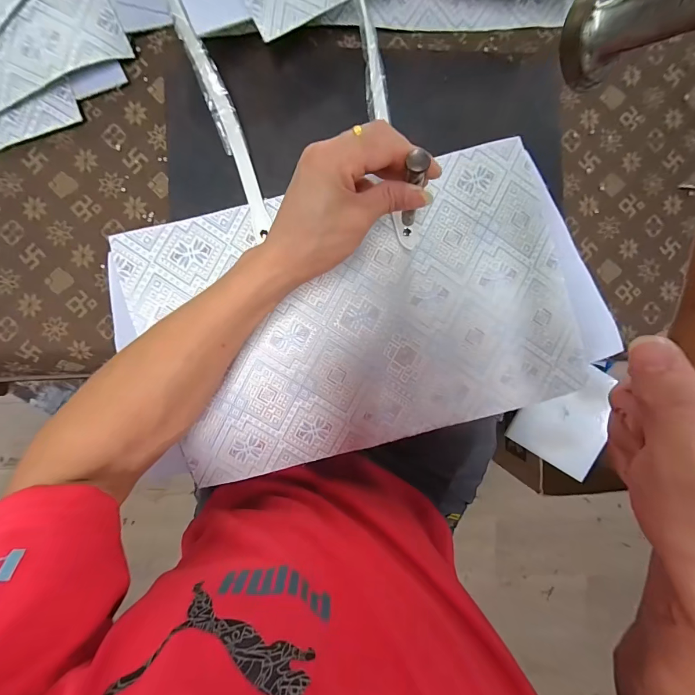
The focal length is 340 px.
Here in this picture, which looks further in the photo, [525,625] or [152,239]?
[525,625]

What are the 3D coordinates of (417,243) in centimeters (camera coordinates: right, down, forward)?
(7.0, -10.4, 34.0)

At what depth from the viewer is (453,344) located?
0.347m

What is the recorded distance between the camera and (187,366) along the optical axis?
9.92 inches

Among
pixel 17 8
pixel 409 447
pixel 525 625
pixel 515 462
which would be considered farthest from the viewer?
pixel 525 625

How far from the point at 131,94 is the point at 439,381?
41.8cm

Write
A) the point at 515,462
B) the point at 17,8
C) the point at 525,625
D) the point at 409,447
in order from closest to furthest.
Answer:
the point at 17,8
the point at 409,447
the point at 515,462
the point at 525,625

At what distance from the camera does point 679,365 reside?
15.3 cm

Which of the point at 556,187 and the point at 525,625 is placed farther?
the point at 525,625

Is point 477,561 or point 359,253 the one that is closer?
point 359,253

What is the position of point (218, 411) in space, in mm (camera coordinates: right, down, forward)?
(-132, 65, 346)

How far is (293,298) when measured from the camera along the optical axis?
0.334 meters

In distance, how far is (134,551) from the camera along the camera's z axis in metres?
1.039

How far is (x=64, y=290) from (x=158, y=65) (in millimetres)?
239

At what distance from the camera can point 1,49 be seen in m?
0.306

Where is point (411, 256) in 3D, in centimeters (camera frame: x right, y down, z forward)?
(6.4, -9.1, 34.0)

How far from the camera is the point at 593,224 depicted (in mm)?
360

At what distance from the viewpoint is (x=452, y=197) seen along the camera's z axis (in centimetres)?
34.2

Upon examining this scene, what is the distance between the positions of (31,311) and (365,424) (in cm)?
34.6

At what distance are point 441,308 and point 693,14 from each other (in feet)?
0.810

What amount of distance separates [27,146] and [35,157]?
12 millimetres

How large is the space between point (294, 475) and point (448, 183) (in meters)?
0.359

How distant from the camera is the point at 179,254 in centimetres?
32.6
